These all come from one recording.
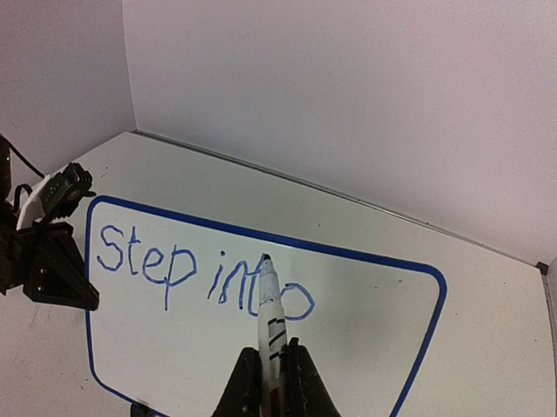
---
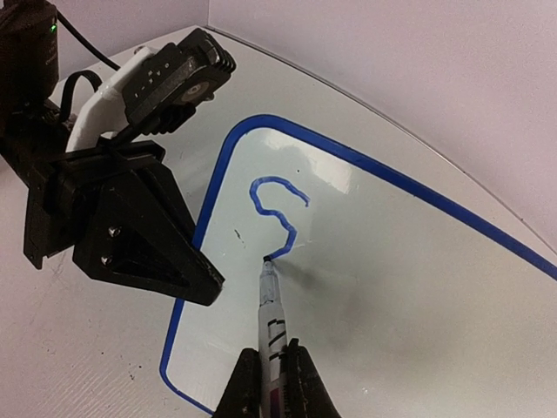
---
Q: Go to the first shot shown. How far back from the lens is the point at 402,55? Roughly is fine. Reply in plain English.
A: 42 cm, roughly.
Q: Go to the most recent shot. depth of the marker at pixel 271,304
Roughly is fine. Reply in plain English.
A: Estimated at 11 cm.
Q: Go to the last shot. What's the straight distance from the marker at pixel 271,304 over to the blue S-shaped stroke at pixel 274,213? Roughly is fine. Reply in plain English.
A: Straight line: 4 cm.
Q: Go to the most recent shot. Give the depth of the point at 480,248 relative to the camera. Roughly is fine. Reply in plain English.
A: The camera is 11 cm from the point at 480,248.
